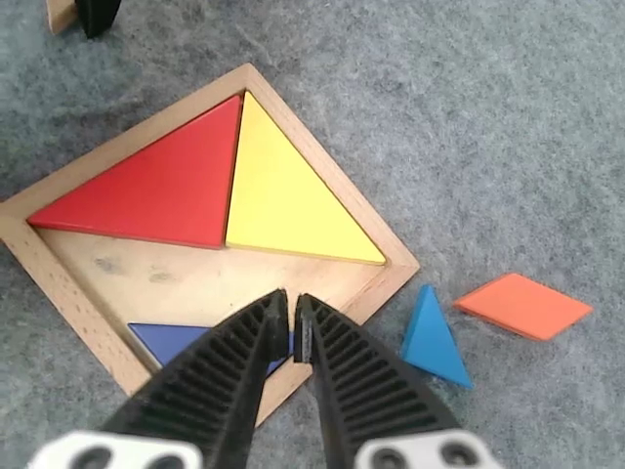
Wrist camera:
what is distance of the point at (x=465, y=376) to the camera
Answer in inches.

7.4 in

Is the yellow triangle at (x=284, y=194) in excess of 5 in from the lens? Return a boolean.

True

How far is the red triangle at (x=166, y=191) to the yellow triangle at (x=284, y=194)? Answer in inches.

1.8 in

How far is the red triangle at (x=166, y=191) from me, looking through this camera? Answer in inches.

6.8 in

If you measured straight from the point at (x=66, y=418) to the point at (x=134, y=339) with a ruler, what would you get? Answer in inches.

1.3 in

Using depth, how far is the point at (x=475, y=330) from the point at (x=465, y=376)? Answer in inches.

0.9 in

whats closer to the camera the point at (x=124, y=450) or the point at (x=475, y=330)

The point at (x=124, y=450)

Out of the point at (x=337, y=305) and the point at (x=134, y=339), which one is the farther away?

The point at (x=337, y=305)

